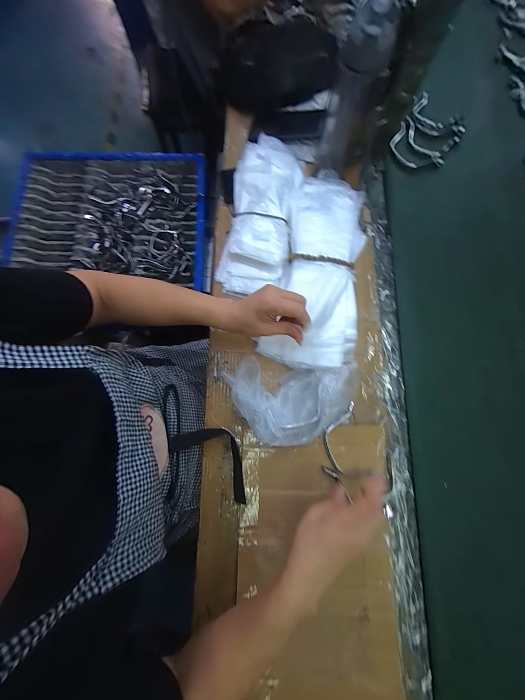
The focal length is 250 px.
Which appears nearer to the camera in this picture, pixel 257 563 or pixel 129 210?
pixel 257 563

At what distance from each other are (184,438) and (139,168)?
33.16 inches

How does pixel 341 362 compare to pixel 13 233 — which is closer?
pixel 341 362

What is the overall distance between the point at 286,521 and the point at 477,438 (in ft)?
1.437

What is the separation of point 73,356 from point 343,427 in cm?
40.0

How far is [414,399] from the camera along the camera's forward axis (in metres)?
0.616

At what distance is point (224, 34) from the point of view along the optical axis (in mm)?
622

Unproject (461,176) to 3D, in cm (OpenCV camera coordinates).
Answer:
(42.8, -37.4, 53.8)

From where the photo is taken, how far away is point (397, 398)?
0.447m

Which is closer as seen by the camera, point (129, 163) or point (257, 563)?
point (257, 563)

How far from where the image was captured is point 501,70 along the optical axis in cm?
57.4

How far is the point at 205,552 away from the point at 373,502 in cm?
26.9

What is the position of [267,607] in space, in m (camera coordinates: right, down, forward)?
(0.005, 0.284, 0.276)

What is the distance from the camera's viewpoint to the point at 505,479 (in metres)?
0.466

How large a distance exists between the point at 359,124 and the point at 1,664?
2.448 feet

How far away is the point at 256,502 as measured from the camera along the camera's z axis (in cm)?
40.6

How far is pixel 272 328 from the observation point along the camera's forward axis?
0.361 m

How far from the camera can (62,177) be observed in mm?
802

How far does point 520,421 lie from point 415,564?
34.7 centimetres

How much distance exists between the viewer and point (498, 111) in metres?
0.554

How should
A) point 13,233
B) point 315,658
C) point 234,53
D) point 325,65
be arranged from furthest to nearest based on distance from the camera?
point 13,233, point 234,53, point 325,65, point 315,658

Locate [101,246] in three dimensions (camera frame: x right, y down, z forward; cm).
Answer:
(-46.2, -29.5, 71.5)

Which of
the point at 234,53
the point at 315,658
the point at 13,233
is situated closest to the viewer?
the point at 315,658
